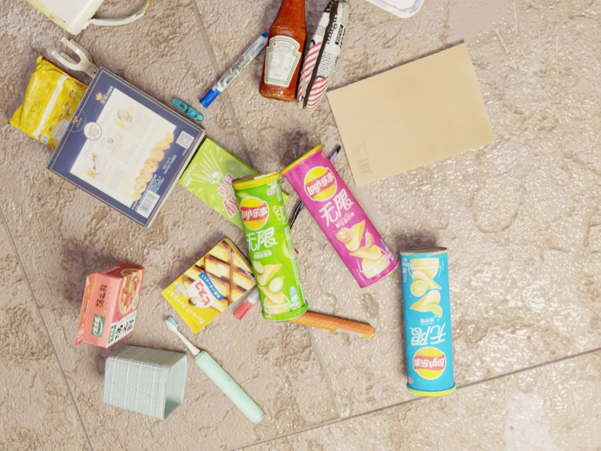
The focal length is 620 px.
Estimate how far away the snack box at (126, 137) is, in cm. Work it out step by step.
Edge pixels: (72, 115), (179, 178)
Actual span across the line of sight ~ 19.1 cm
Span in the image = sqrt((179 - 72)**2 + (178 - 115)**2) = 124 px
Distance from the camera = focal length * actual span / span in the image = 620 * 19.1 / 124 = 95.5 cm
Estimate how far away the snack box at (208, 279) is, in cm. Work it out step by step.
Edge pixels: (176, 312), (244, 257)
Actual span across the line of sight ~ 14.0 cm
Span in the image = sqrt((244 - 176)**2 + (312 - 257)**2) = 87 px
Distance from the camera = focal length * actual span / span in the image = 620 * 14.0 / 87 = 99.8 cm
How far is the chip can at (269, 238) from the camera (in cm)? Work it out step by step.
Edge pixels: (256, 176), (286, 320)
Actual span across the line of sight ~ 21.8 cm
Span in the image = sqrt((286 - 256)**2 + (320 - 176)**2) = 147 px
Distance from the camera = focal length * actual span / span in the image = 620 * 21.8 / 147 = 91.9 cm
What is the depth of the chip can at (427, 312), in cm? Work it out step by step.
Edge pixels: (423, 248), (431, 395)
Actual span across the line of sight ~ 21.7 cm
Span in the image = sqrt((431 - 423)**2 + (395 - 248)**2) = 147 px
Distance from the camera = focal length * actual span / span in the image = 620 * 21.7 / 147 = 91.5 cm
